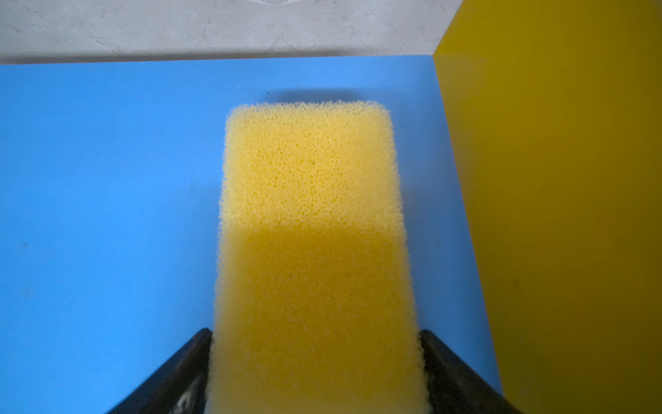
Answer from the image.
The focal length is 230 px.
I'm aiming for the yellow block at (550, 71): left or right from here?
right
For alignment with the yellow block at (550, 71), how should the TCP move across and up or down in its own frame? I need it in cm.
right 7.4, up 9.1
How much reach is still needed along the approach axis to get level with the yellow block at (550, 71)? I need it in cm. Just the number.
2.3
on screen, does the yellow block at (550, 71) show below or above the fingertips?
above
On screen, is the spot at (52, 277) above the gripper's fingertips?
yes
